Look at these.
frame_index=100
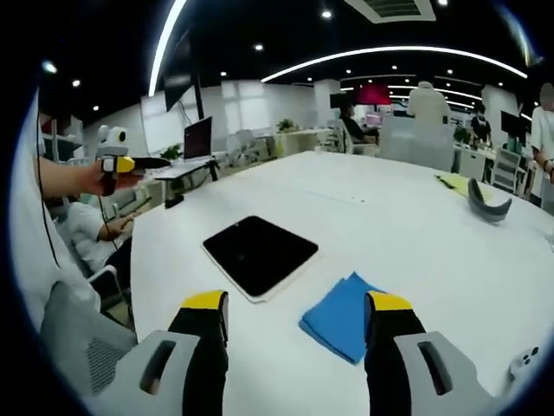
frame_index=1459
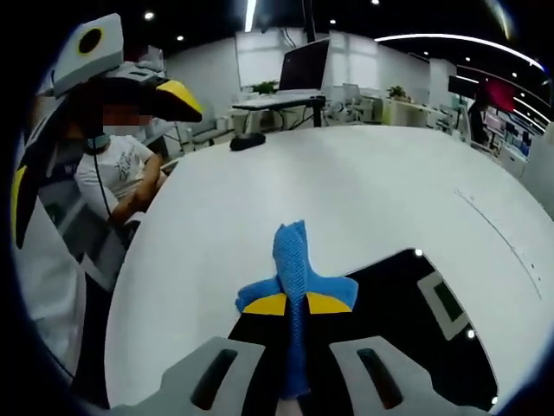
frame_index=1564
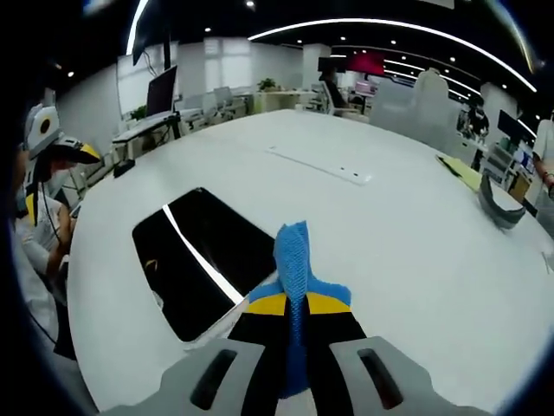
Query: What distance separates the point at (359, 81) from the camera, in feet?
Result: 7.0 ft.
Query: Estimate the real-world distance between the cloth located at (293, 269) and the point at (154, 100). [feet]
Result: 3.5 ft.
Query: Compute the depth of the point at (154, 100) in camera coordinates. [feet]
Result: 2.0 ft.
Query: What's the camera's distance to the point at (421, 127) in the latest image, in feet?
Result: 2.1 ft.
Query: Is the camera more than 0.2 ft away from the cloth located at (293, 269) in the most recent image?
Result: Yep.
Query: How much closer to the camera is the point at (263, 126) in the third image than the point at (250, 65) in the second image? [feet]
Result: 8.5 ft.
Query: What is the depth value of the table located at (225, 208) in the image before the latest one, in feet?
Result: 0.8 ft.
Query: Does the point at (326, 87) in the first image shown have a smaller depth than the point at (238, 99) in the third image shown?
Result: Nope.
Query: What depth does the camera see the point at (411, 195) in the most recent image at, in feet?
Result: 1.0 ft.
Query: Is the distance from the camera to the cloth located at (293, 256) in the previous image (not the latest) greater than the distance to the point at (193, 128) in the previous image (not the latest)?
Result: Nope.
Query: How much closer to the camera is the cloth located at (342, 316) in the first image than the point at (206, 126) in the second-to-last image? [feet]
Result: 7.2 ft.
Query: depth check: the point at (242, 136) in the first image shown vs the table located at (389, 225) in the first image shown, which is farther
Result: The point at (242, 136) in the first image shown.
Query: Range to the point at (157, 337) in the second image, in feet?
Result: 0.3 ft.
